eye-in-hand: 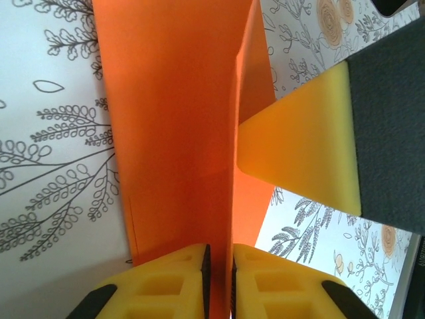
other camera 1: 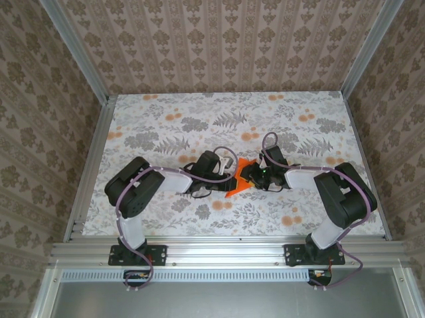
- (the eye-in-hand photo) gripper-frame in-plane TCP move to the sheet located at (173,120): 0.7 inches to the left; 1.7 inches up
